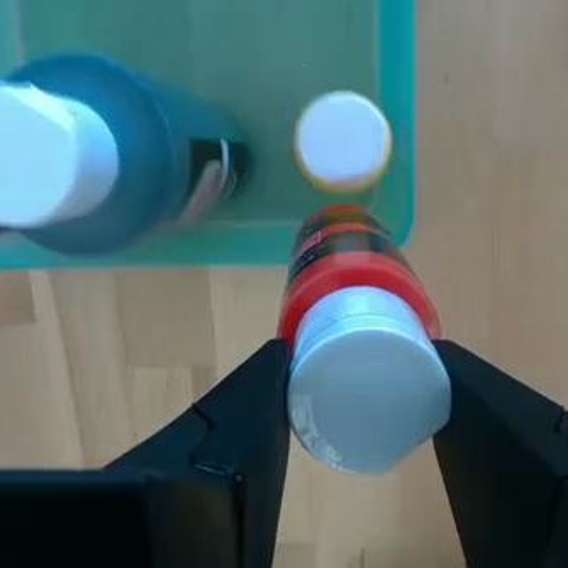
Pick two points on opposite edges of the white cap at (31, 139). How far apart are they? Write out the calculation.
Actual span ≈ 2.7 cm
Edges: (21, 228), (38, 88)
Apparent span = √((38 - 21)² + (228 - 88)²) = 141 px
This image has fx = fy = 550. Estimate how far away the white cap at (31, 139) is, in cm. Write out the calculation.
Distance from the camera = focal length · actual span / apparent span = 550 · 2.7 / 141 = 10.5 cm
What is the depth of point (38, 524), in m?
0.035
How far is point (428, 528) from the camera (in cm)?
29.8
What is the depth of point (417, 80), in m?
0.254
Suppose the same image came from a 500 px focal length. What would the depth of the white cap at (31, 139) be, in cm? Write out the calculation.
Distance from the camera = focal length · actual span / apparent span = 500 · 2.7 / 141 = 9.6 cm
